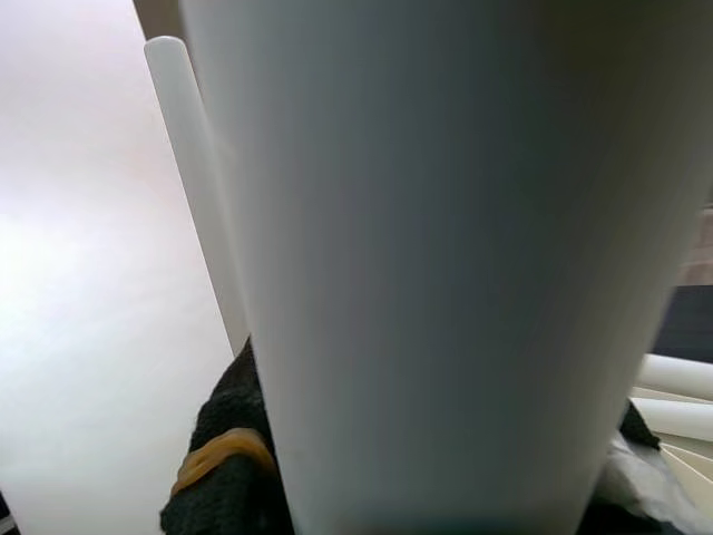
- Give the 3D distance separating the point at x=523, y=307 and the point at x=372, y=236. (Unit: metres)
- 0.018 metres
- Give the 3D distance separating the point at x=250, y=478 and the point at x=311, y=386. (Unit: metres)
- 0.016 metres
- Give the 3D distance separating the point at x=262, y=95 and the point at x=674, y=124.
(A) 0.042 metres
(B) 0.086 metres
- (A) 0.042 metres
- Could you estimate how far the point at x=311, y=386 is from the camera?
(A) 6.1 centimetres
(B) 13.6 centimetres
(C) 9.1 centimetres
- (A) 6.1 centimetres
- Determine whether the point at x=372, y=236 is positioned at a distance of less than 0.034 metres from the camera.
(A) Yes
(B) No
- (B) No
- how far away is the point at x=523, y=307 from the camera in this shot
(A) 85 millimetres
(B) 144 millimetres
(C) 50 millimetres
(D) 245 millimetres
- (C) 50 millimetres
